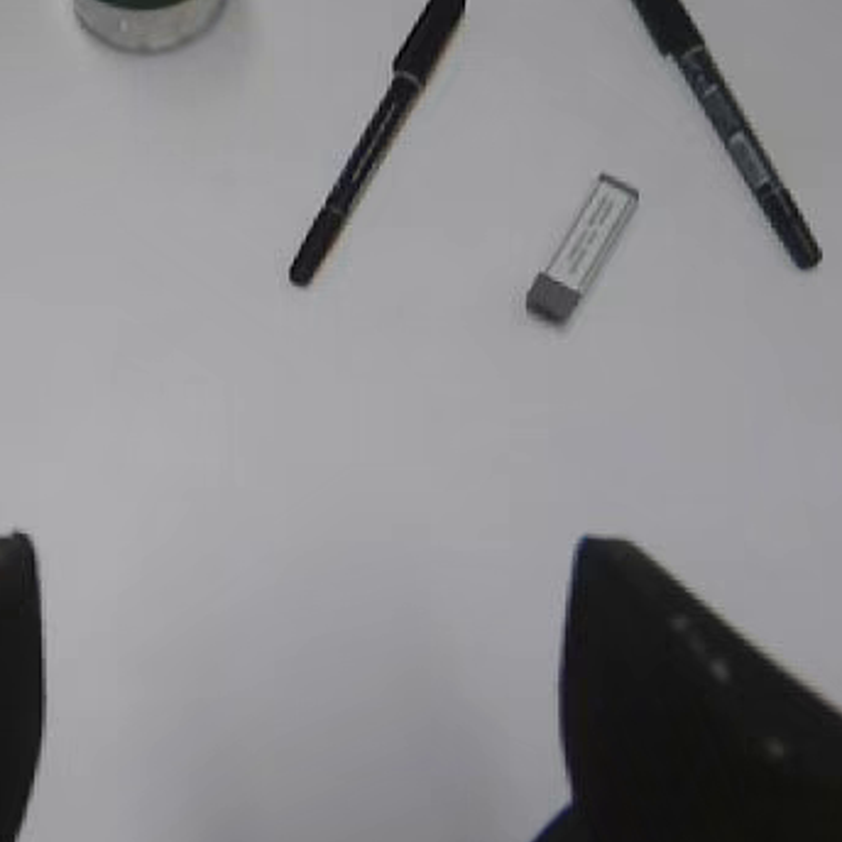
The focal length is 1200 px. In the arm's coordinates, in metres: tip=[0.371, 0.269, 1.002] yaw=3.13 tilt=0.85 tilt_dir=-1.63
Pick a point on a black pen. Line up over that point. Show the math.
Black pen: at (417, 57)
Spot straight below the gripper: (237, 822)
Error right in the picture ≈ 0.059 m
Error up in the picture ≈ 0.257 m
Picture right, in the arm's axes = (cos(yaw), sin(yaw)) = (cos(3.13), sin(3.13)) = (-1.000, 0.012)
Picture up, in the arm's axes = (-sin(yaw), cos(yaw)) = (-0.012, -1.000)
Move = error right · picture right + error up · picture up = 0.059 · (-1.000, 0.012) + 0.257 · (-0.012, -1.000) = (-0.062, -0.256) m
Goal = tip + move = (0.371, 0.269) + (-0.062, -0.256) = (0.309, 0.013) m
Distance to move = √((-0.062)² + (-0.256)²) = 0.263 m
Lined up before the move (within 0.02 m)? 0.263 ≥ 0.02, so no
